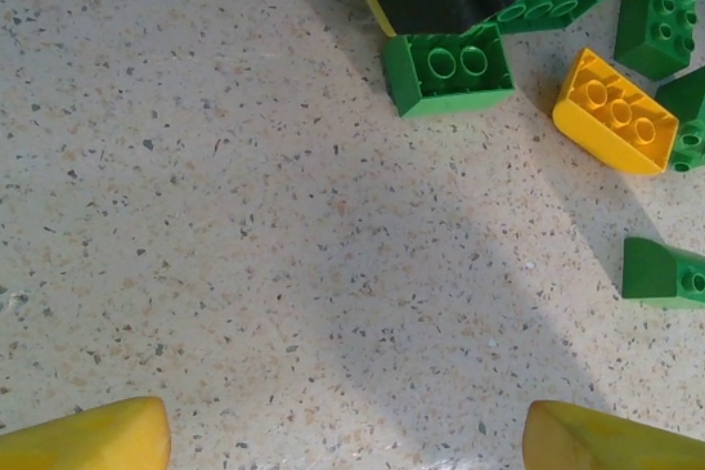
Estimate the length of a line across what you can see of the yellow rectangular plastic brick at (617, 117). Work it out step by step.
Physical span: about 3.7 cm
Edges: (590, 152), (639, 89)
Span in pixels = sqrt((639 - 590)^2 + (152 - 89)^2) = 80 px
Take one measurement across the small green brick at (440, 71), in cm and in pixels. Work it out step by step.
Physical span: about 5.1 cm
Edges: (387, 79), (505, 63)
Span in pixels = sqrt((505 - 387)^2 + (79 - 63)^2) = 119 px
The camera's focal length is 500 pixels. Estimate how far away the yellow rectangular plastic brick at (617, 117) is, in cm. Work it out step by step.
Distance from the camera = focal length * physical span / span in pixels = 500 * 3.7 / 80 = 23.1 cm
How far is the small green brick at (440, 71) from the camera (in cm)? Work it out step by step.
Distance from the camera = focal length * physical span / span in pixels = 500 * 5.1 / 119 = 21.4 cm
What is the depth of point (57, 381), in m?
0.164
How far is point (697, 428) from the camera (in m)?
0.249
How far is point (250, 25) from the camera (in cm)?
20.4
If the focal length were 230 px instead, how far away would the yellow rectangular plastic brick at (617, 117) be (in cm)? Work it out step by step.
Distance from the camera = focal length * physical span / span in pixels = 230 * 3.7 / 80 = 10.6 cm
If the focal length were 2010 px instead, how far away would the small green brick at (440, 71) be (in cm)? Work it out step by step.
Distance from the camera = focal length * physical span / span in pixels = 2010 * 5.1 / 119 = 86.1 cm
